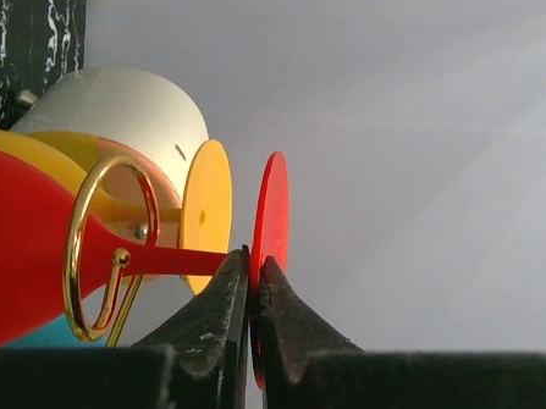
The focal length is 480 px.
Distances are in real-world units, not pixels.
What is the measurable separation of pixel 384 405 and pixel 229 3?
2.853 feet

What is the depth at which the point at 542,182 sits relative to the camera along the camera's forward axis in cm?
78.0

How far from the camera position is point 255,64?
81.6cm

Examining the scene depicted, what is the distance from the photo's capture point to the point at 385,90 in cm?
79.6

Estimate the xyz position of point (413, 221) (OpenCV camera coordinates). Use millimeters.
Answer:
(234, 28, 806)

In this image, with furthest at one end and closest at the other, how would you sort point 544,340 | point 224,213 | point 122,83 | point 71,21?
point 544,340, point 71,21, point 122,83, point 224,213

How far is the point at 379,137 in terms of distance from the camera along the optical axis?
0.80 meters

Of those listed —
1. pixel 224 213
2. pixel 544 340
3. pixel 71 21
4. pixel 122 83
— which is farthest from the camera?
pixel 544 340

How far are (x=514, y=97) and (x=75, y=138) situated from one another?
2.208ft

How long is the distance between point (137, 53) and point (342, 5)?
367 mm

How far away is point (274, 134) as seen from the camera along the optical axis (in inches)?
32.26

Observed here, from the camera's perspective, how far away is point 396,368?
1.29 inches

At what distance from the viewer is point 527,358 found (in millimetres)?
34

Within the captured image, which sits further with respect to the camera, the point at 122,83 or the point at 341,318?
the point at 341,318

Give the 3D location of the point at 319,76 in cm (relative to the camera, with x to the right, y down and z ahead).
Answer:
(7.8, -21.7, 80.6)

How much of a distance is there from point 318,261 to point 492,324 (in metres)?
0.31

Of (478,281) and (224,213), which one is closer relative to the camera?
(224,213)

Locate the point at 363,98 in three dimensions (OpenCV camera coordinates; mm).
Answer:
(151, -178, 800)

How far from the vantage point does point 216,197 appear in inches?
9.89

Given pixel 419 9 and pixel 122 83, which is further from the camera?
pixel 419 9

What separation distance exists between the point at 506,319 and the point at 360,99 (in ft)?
1.44

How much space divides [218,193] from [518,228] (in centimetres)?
69.0

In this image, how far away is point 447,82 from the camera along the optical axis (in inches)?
30.91
